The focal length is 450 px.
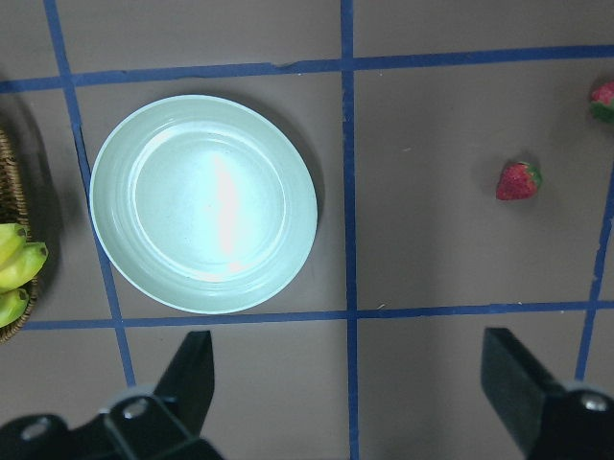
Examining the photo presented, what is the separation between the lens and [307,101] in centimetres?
38.4

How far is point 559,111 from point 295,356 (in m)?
0.34

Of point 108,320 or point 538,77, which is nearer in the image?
point 538,77

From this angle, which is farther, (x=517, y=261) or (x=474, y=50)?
(x=517, y=261)

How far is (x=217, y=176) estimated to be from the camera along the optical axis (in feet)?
1.32

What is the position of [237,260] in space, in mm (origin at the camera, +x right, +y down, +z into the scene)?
(-73, 30, 426)

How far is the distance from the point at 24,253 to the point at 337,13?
31.7 cm

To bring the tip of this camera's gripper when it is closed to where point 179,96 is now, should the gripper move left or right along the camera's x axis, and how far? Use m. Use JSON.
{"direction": "left", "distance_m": 0.120}

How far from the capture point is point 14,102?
0.39 m

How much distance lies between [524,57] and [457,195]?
126mm

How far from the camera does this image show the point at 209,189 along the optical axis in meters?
0.41

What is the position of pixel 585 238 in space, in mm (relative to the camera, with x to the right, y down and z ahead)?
(256, 9, 423)

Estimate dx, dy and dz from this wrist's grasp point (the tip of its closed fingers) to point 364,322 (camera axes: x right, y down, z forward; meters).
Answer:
(0.039, 0.057, 0.296)

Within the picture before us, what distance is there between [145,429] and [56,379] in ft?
1.57

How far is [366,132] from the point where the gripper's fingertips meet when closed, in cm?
26.6

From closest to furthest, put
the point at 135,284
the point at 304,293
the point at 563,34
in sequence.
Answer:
the point at 563,34, the point at 135,284, the point at 304,293

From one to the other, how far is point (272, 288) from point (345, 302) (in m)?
0.08

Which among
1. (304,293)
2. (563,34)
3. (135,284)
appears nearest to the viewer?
(563,34)

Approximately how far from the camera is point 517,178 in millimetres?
381

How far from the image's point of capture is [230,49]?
0.37 metres

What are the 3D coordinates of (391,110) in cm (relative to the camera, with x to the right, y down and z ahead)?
(6.6, -10.2, 38.6)

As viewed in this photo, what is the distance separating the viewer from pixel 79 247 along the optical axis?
43.2cm

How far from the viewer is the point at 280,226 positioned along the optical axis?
41.3cm

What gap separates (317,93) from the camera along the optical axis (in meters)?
0.38

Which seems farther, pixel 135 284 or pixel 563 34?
pixel 135 284

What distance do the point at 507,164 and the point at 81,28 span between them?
0.38 m

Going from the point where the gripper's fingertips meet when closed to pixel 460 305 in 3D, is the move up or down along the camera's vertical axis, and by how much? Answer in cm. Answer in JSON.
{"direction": "down", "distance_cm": 3.8}
